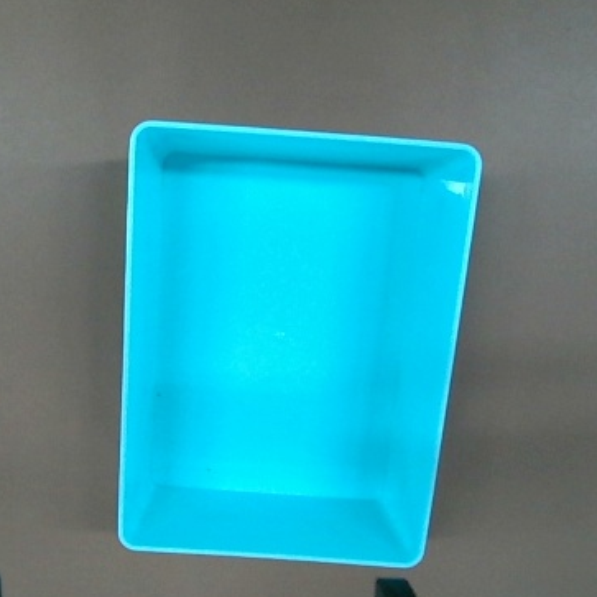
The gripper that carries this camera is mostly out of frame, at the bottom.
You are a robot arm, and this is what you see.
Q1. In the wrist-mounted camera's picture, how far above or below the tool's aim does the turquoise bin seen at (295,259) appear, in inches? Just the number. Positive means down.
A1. -3.9

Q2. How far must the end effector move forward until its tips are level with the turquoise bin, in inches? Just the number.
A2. 15.1

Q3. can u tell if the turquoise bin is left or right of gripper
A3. right

